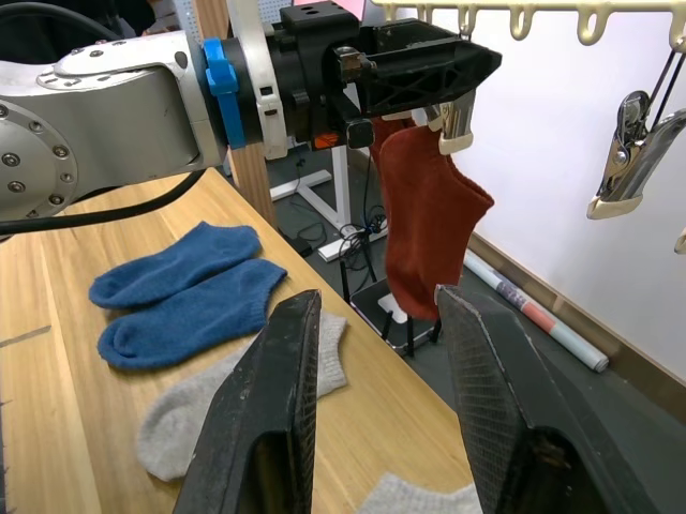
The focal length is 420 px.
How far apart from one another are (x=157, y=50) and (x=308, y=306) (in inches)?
5.98

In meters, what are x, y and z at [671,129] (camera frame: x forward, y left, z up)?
(0.168, -0.132, 0.052)

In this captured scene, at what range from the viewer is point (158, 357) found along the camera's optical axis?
0.368 m

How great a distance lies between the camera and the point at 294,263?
46.1cm

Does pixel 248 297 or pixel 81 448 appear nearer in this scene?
pixel 81 448

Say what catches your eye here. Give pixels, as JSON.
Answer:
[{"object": "rust sock", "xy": [423, 220]}]

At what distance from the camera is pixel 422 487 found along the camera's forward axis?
28.0 centimetres

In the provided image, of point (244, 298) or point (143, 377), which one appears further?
point (244, 298)

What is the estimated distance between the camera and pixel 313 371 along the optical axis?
3.10 inches

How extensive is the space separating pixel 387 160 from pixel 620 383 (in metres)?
1.024

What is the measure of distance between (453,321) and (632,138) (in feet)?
0.454

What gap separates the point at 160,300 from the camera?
422 mm

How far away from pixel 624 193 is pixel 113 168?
23.6cm

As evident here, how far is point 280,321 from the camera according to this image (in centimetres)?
8.2

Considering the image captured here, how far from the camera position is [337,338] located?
0.368 metres

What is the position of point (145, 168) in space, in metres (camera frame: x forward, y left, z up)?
(0.191, 0.092, 0.040)

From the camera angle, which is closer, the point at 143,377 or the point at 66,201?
the point at 66,201

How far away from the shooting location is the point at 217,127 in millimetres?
197
